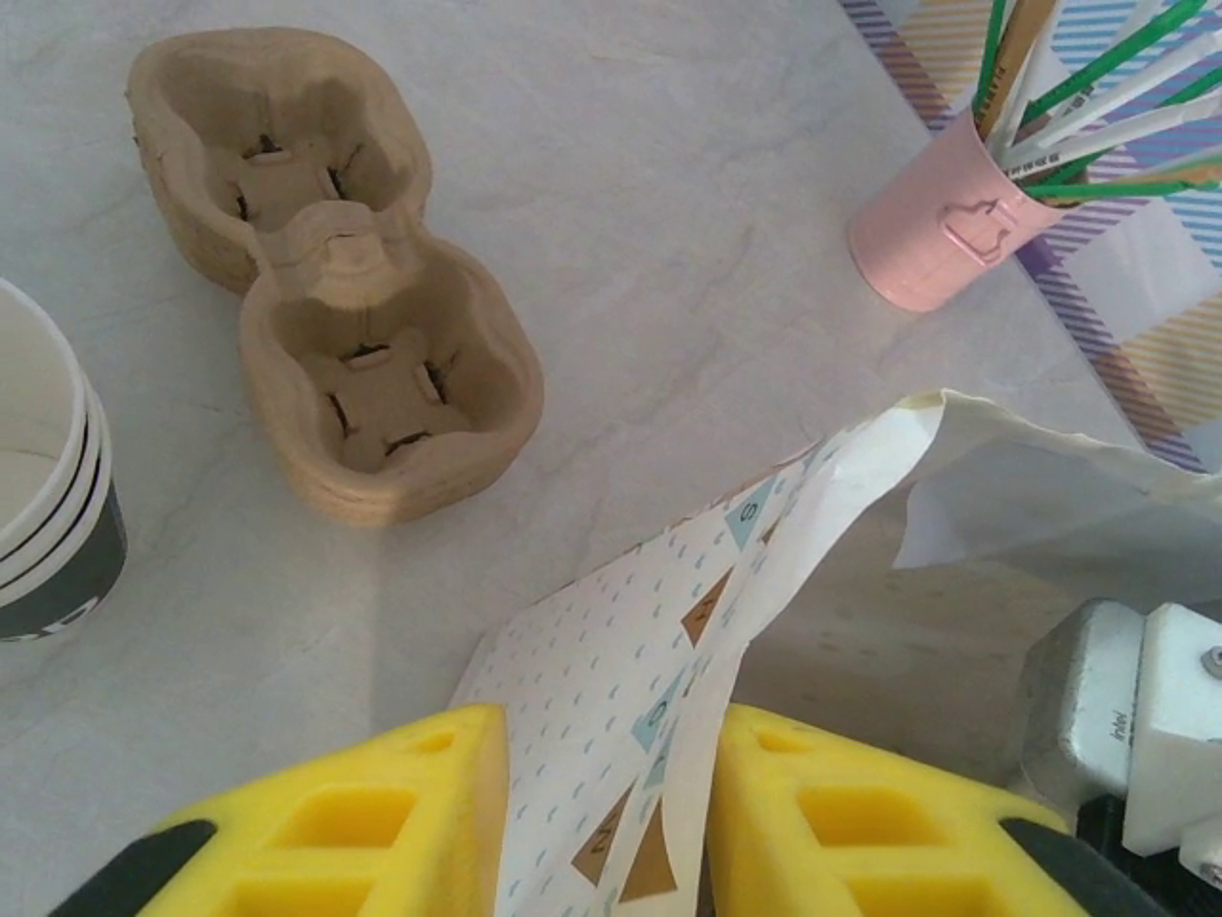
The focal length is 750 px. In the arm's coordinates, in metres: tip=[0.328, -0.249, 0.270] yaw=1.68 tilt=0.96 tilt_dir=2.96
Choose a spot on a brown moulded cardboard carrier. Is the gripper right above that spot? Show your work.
Brown moulded cardboard carrier: at (388, 358)
Spot straight below the gripper: (375, 798)
Gap right in the image ~ -0.020 m
Gap up in the image ~ 0.175 m
Image right, in the arm's axes = (cos(yaw), sin(yaw)) = (cos(1.68), sin(1.68)) = (-0.109, 0.994)
Image up, in the arm's axes = (-sin(yaw), cos(yaw)) = (-0.994, -0.109)
Move = gap right * image right + gap up * image up = -0.020 * (-0.109, 0.994) + 0.175 * (-0.994, -0.109) = (-0.172, -0.039) m
Target = tip + move = (0.328, -0.249) + (-0.172, -0.039) = (0.156, -0.288) m
Distance to move = sqrt((-0.172)**2 + (-0.039)**2) = 0.176 m
Lined up (within 0.02 m)? 0.176 >= 0.02, so no
